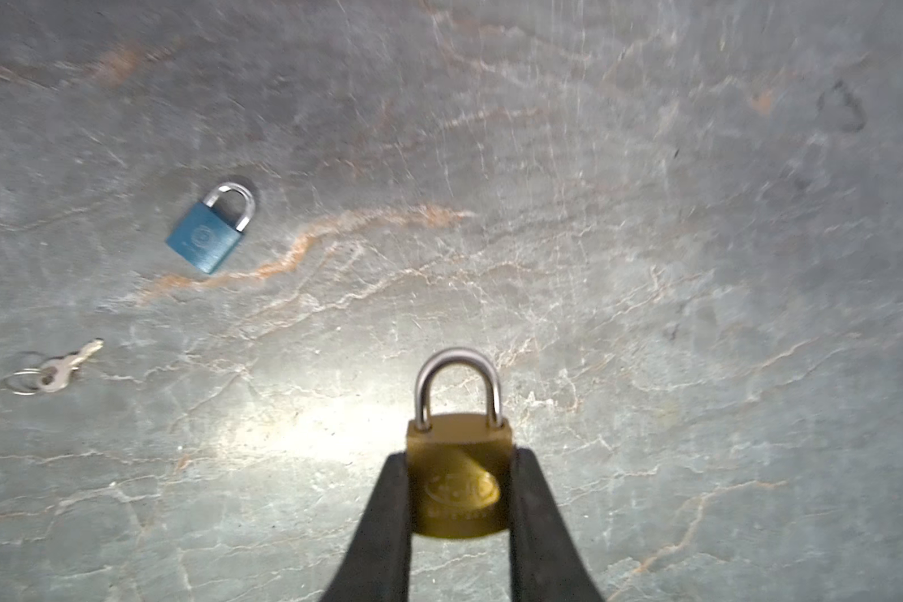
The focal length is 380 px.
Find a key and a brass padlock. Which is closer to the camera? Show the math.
Key: at (57, 369), depth ≈ 18.3 cm
Brass padlock: at (457, 444), depth ≈ 8.6 cm
Depths: 8.6 < 18.3
Answer: brass padlock
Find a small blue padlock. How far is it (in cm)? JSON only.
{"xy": [204, 239], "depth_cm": 18.5}
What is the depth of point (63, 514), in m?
0.19
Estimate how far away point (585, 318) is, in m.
0.24
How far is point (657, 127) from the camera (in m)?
0.25
